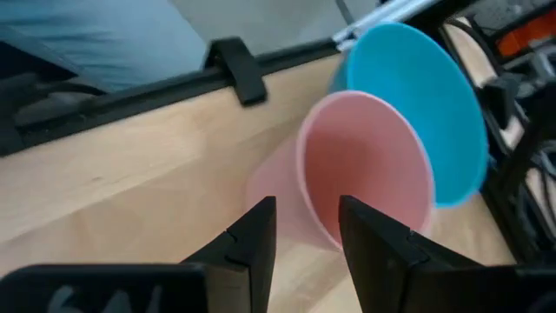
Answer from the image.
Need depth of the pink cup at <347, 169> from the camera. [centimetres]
about 18.1 cm
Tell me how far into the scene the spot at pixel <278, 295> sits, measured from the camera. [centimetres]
about 19.9 cm
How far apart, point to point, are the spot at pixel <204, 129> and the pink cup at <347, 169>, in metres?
about 0.104 m
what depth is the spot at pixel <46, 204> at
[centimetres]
about 15.4 cm
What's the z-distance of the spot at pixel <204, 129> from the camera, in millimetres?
about 203 mm
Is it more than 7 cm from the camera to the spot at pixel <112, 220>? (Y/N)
Y
